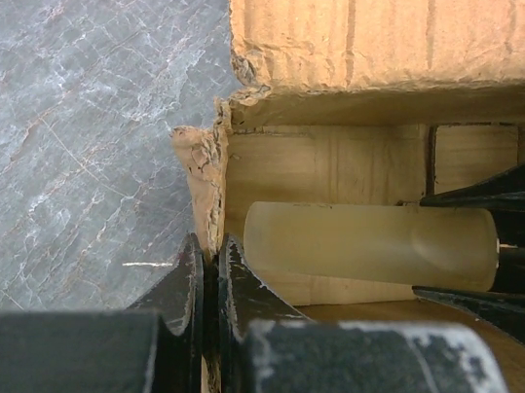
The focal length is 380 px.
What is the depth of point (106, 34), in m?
0.37
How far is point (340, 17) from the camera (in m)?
0.12
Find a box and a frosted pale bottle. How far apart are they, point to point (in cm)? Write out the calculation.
Box: at (381, 69), depth: about 11.8 cm
Frosted pale bottle: at (424, 246), depth: about 19.6 cm
Offset across the image: about 8.6 cm
Depth offset = 19.6 - 11.8 = 7.8 cm
Straight-line distance = sqrt(offset across the image^2 + depth offset^2) = sqrt(8.6^2 + 7.8^2) = 11.6 cm
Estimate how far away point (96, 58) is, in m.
0.36
